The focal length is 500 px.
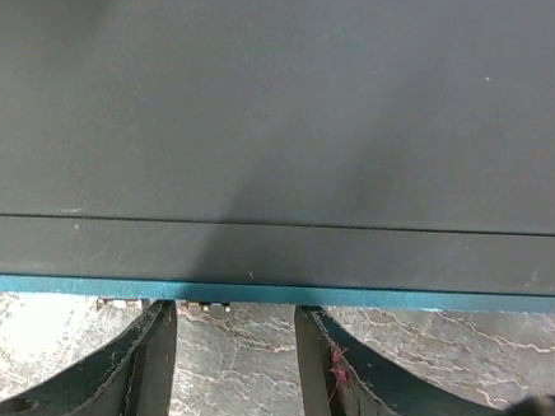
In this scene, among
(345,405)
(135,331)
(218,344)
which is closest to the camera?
(345,405)

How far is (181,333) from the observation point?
0.171 meters

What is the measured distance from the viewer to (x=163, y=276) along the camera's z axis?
128 millimetres

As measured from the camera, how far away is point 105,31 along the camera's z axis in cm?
12.5

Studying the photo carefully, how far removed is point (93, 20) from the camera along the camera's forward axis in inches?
4.92

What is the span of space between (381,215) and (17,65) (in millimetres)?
101

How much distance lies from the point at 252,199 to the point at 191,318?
0.208 ft

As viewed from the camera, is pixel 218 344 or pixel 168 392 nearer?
pixel 168 392

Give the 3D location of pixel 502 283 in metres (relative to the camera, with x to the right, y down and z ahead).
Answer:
(0.058, 0.020, 0.132)

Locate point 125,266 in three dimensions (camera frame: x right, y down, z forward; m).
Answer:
(-0.040, 0.015, 0.127)

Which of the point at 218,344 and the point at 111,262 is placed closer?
the point at 111,262

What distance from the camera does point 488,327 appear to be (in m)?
0.176

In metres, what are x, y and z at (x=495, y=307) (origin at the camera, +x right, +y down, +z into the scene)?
(0.057, 0.026, 0.132)

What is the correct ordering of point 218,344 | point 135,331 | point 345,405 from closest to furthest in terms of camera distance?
point 345,405, point 135,331, point 218,344

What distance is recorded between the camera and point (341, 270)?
0.130 metres

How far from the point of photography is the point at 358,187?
0.424ft

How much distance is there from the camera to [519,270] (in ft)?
0.432

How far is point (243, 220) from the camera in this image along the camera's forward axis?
0.128 meters

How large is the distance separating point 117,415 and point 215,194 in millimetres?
65

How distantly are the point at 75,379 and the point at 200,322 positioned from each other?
88mm

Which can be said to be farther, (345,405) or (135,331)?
(135,331)

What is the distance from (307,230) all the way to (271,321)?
0.182 feet

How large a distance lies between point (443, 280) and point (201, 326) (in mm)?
83
